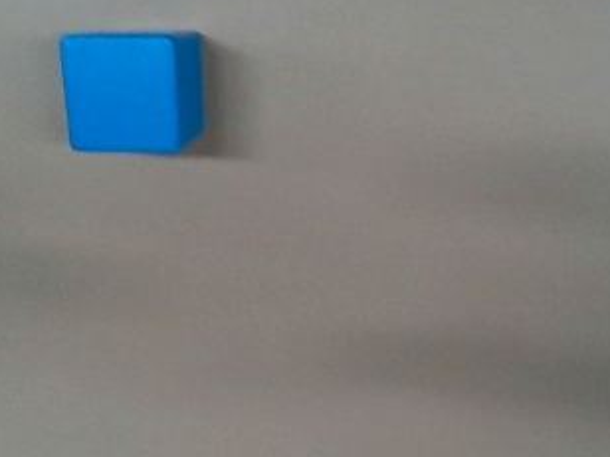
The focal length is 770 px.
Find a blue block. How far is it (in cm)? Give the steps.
Position in the image: (133, 82)
Opposite edges: (131, 34), (131, 151)
Size in the image = 151 - 34 = 117 px
Real size ≈ 4.7 cm
Depth = focal length · real size / size in the image = 770 · 4.7 / 117 = 30.9 cm
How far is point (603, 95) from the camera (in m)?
0.35
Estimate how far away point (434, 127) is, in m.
0.36
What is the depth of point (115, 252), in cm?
40.0
